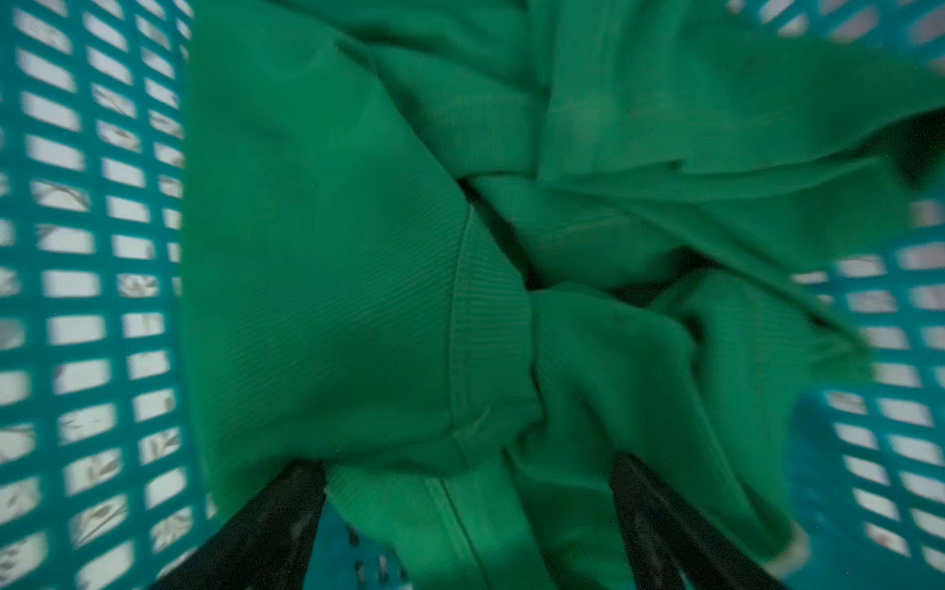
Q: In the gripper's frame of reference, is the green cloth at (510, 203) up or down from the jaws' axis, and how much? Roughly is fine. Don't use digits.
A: up: sixty-two millimetres
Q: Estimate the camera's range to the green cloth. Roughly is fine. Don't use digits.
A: one hundred five millimetres
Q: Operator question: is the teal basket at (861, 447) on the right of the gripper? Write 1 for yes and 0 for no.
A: 1
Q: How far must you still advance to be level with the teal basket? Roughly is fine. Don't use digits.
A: sixteen millimetres
